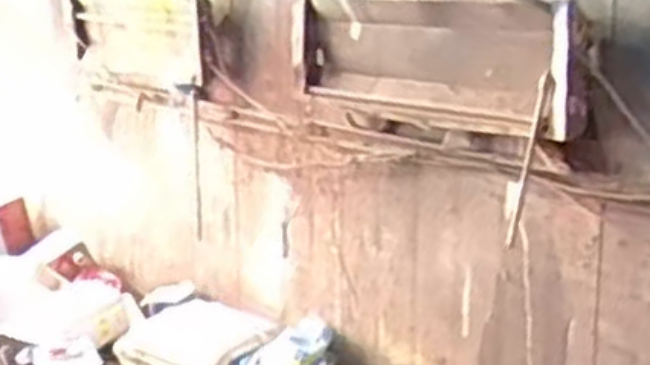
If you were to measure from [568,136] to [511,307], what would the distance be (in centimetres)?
32.5

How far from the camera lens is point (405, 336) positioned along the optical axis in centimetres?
182.9

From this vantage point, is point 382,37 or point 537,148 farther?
point 382,37

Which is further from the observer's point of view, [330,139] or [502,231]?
[330,139]

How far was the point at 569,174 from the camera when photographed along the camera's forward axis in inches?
58.52

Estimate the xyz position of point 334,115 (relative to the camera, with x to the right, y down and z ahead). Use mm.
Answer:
(17, -118, 1838)

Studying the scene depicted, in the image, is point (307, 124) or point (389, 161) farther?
point (307, 124)

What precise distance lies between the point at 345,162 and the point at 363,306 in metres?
0.265

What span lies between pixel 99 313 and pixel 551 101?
1.312 metres

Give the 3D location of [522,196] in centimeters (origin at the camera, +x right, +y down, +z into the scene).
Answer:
(30.0, 2.1, 159.4)

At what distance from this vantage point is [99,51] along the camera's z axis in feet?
8.070

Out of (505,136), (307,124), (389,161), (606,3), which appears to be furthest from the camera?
(307,124)

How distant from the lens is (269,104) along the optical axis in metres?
2.059

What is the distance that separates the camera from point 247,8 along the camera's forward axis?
2.090 metres

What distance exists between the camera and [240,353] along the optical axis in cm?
199.8

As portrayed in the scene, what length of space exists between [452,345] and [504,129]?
16.72 inches

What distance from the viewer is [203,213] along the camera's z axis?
2.278 m

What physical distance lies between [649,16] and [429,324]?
2.158 ft

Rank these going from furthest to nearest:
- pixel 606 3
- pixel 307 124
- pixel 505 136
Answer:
pixel 307 124
pixel 505 136
pixel 606 3

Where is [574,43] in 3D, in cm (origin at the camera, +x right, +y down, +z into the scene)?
(33.4, -18.6, 141.3)

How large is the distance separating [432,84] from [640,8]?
364 mm

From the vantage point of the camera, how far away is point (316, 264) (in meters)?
2.013

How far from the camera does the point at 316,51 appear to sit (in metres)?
1.839
